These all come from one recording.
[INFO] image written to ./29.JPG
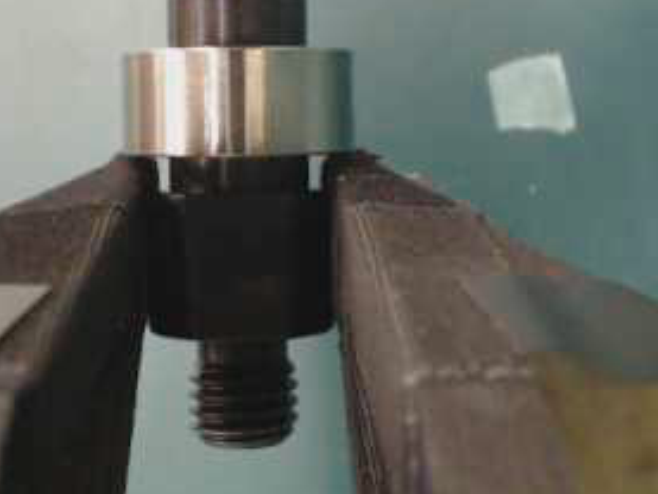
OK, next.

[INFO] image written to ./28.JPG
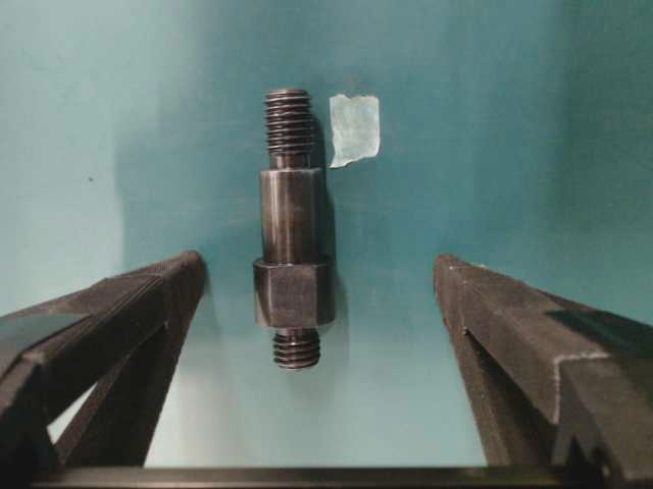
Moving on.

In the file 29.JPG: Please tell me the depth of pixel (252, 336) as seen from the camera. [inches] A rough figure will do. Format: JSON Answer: {"result_in": 6}
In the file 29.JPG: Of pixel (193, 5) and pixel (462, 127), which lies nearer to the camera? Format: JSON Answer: {"result": "pixel (193, 5)"}
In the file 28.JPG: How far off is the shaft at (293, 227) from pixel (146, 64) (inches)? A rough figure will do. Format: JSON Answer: {"result_in": 2}
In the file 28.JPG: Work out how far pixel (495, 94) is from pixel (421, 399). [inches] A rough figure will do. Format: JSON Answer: {"result_in": 3}
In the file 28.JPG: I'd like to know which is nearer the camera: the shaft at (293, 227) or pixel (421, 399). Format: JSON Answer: {"result": "shaft at (293, 227)"}
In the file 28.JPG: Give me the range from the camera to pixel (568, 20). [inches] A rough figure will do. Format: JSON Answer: {"result_in": 6}
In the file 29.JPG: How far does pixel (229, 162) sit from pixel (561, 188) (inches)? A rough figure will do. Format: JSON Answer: {"result_in": 3}
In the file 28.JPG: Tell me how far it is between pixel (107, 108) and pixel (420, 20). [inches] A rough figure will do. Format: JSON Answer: {"result_in": 3}
